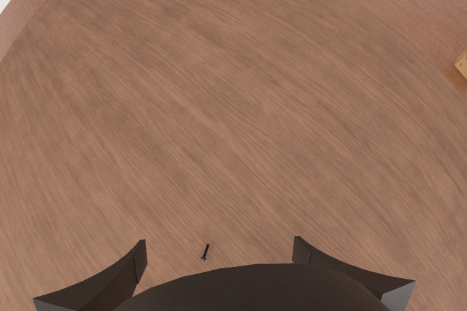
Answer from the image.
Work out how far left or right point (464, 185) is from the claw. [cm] right: 33.0
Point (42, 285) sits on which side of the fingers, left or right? left
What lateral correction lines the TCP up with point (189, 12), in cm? left: 3.2
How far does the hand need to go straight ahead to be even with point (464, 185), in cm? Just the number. 4.1
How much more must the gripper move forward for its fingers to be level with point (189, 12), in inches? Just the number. 7.5
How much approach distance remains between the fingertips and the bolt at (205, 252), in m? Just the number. 0.114
